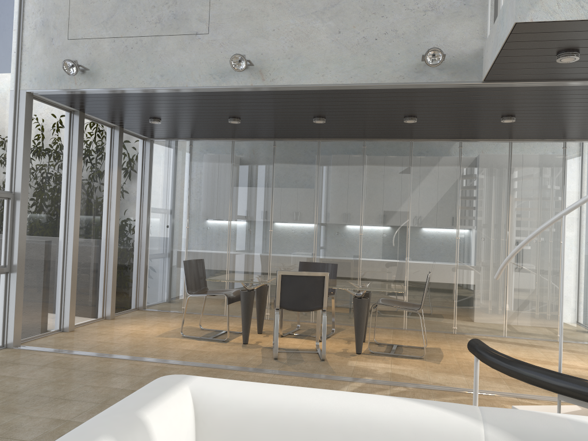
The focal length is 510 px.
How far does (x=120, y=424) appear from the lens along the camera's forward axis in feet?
5.26

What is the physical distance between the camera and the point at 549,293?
6.80 meters

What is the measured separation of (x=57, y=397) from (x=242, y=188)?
439 centimetres

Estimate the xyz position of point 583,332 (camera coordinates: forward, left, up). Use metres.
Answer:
(6.72, -3.82, -1.47)

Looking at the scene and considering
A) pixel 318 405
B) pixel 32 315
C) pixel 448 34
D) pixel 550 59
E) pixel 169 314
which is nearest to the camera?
pixel 318 405

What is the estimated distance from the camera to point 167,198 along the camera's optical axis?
7.95m

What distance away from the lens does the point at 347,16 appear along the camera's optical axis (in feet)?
15.3

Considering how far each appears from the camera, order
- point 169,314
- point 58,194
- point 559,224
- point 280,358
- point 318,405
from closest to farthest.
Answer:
point 318,405 < point 280,358 < point 58,194 < point 559,224 < point 169,314

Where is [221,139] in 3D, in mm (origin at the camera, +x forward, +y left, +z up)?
(7785, 1110, 1242)

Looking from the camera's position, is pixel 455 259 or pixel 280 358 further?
pixel 455 259

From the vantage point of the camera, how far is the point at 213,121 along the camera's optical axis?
652cm

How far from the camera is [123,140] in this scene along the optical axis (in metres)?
7.45

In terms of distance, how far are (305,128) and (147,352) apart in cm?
342

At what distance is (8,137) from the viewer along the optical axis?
5269mm

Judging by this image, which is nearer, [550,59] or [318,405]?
[318,405]

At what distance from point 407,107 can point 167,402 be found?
4340 mm

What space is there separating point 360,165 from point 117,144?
3443mm

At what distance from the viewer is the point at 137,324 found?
6.81 meters

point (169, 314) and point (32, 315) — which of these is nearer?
point (32, 315)

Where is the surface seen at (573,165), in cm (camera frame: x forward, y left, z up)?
(678, -372, 73)

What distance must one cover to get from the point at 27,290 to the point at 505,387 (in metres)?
5.01

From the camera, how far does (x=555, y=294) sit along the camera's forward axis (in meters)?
6.78

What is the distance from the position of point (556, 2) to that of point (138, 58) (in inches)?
147
